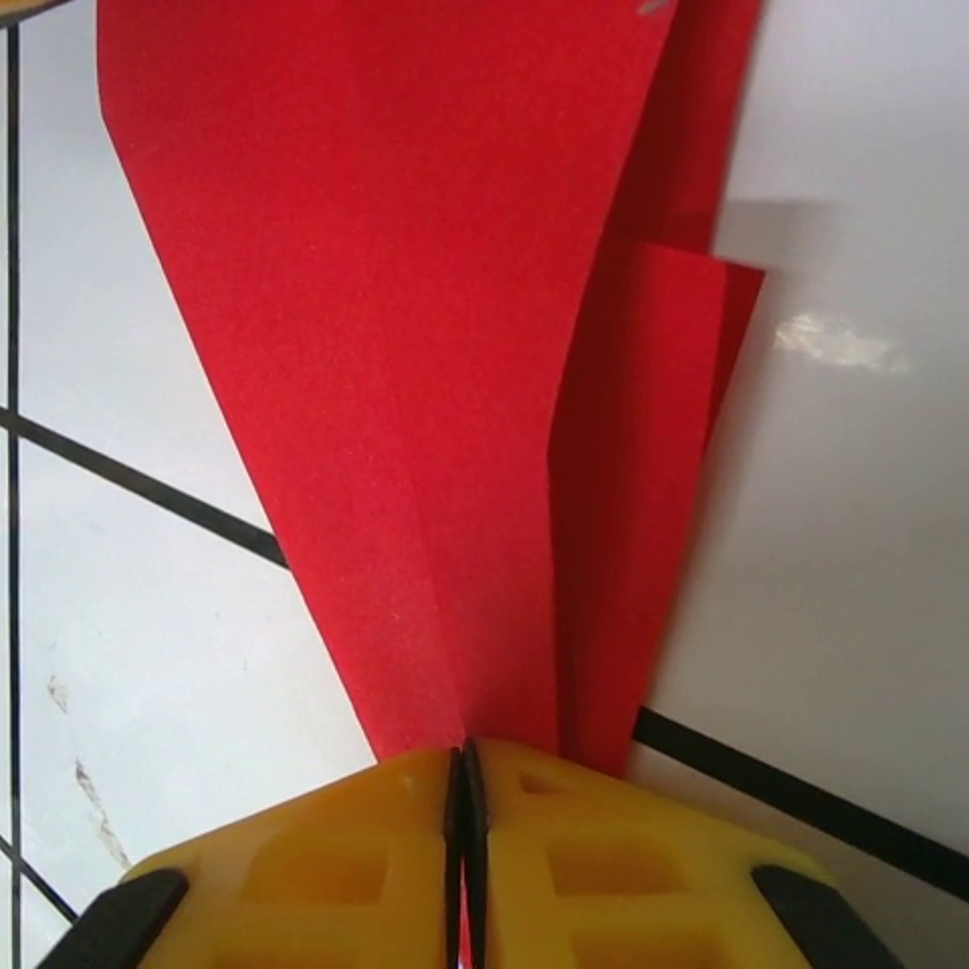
Question: Are my finger tips less than 10 cm off from the paper seen at <414, 303>?
Answer: Yes.

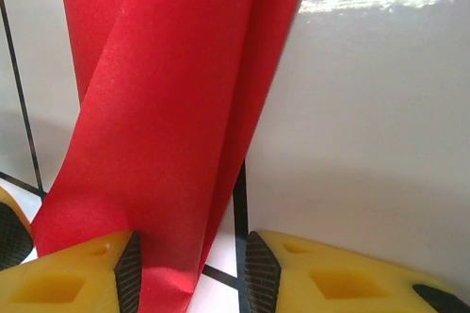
Question: Are my finger tips less than 3.2 cm off from the paper seen at <170, 97>?
Answer: No.

